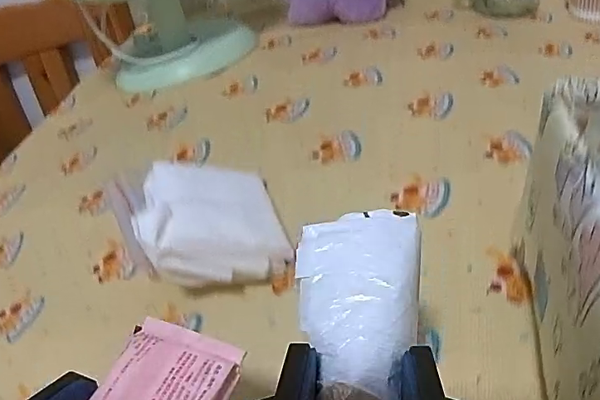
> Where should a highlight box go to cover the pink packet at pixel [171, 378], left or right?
left
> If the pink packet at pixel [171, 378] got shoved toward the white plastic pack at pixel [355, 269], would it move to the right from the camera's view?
yes
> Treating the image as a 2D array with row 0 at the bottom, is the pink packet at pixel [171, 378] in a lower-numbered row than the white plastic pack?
yes
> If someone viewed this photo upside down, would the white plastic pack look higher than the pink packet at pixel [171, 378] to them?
no
